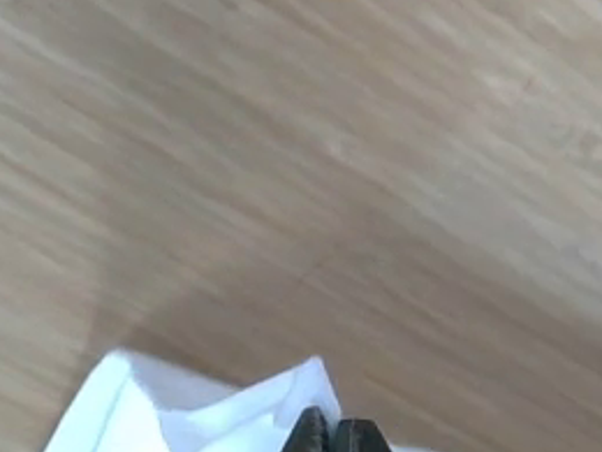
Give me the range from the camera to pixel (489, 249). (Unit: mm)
246 mm
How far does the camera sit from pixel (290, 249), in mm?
247 mm
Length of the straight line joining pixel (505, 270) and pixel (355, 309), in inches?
1.7 in
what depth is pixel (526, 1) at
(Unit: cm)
23.1 cm
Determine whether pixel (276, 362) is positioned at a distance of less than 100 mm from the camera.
no
